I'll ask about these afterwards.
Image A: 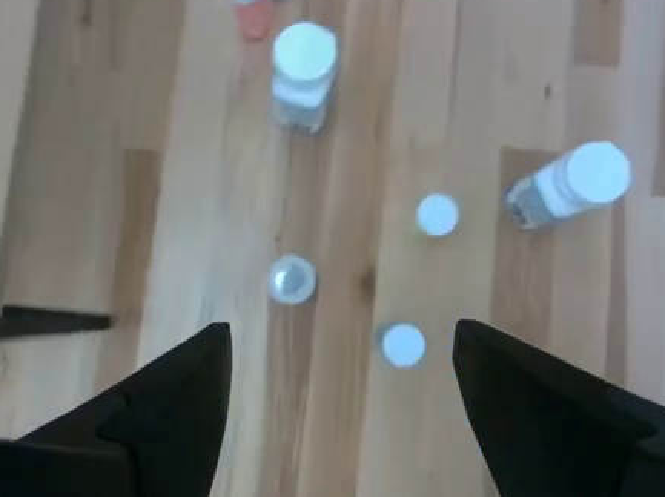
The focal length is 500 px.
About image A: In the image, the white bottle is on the right.
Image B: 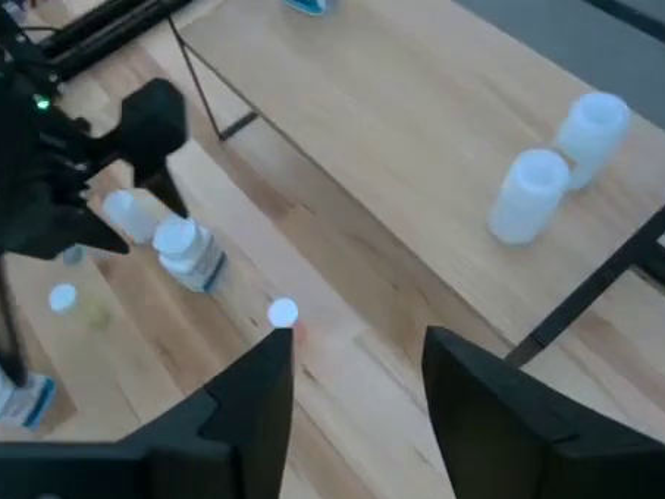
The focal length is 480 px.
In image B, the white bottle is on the left.
